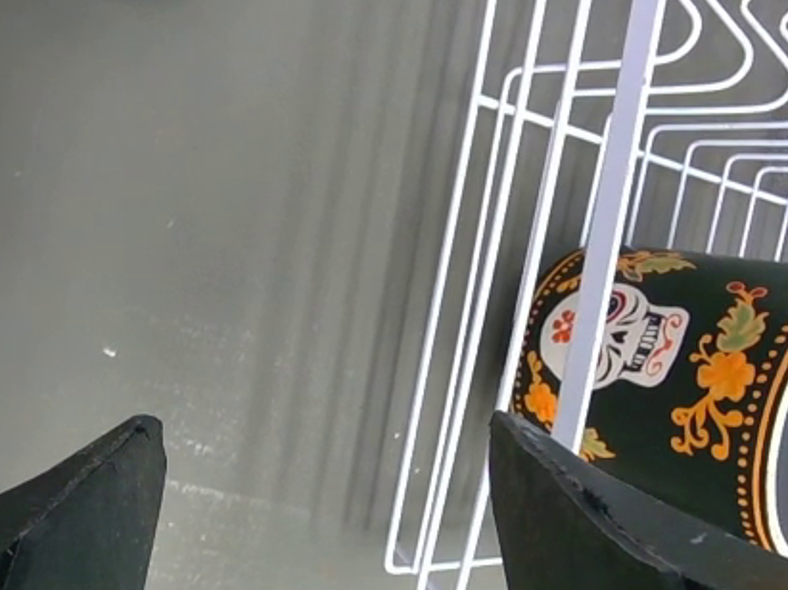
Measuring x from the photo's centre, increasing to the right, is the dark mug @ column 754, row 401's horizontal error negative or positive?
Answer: Positive.
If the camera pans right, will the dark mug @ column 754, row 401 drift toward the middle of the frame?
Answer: Yes.
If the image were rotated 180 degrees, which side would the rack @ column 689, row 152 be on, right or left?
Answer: Left.
